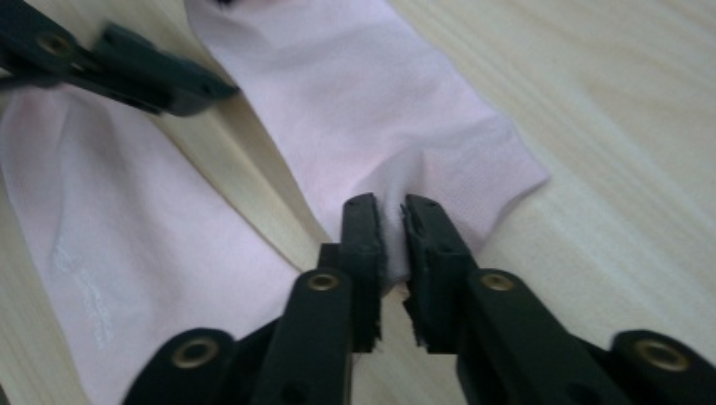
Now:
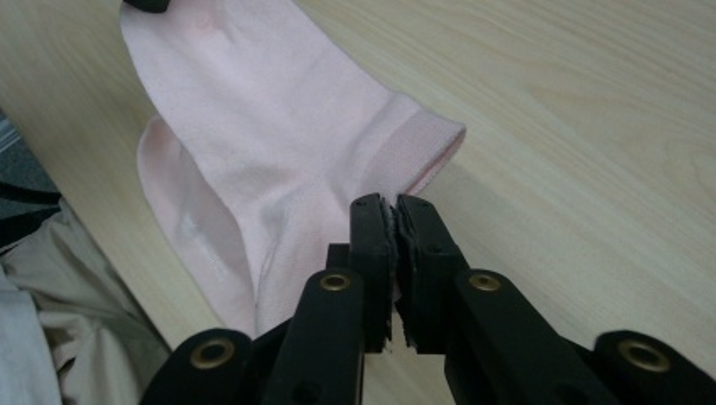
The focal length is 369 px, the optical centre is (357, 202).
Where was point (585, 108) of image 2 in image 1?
[670, 126]
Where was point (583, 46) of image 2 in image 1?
[678, 26]
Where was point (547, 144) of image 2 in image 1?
[607, 178]
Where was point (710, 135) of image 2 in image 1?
out of view
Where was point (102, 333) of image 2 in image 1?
out of view
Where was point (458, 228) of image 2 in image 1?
hidden
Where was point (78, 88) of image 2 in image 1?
out of view
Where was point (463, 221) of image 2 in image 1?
hidden
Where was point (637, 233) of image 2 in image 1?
out of view
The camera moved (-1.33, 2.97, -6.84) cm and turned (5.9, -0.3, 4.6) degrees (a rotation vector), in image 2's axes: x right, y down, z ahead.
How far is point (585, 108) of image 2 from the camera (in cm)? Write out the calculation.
In image 1: (670, 126)
Lens distortion: small
With the camera's turn undone = (670, 126) rotated by (-5.9, 0.3, -4.6) degrees = (662, 140)
Shift in x = 662 - 585 = 77 px
Pixels from centre = 662 - 357 = 305 px
Depth = (focal length · move right - pixels from centre · move ahead) / shift = (369 · (-1.33) - 305 · (-6.84)) / 77 = (-490.77 - (-2086.2)) / 77 = 1595.43 / 77 = 20.7 cm
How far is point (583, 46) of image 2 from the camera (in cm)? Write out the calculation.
In image 1: (678, 26)
Lens distortion: small
With the camera's turn undone = (678, 26) rotated by (-5.9, 0.3, -4.6) degrees = (654, 46)
Shift in x = 654 - 583 = 71 px
Pixels from centre = 654 - 357 = 297 px
Depth = (focal length · move right - pixels from centre · move ahead) / shift = (369 · (-1.33) - 297 · (-6.84)) / 71 = (-490.77 - (-2031.48)) / 71 = 1540.71 / 71 = 21.7 cm
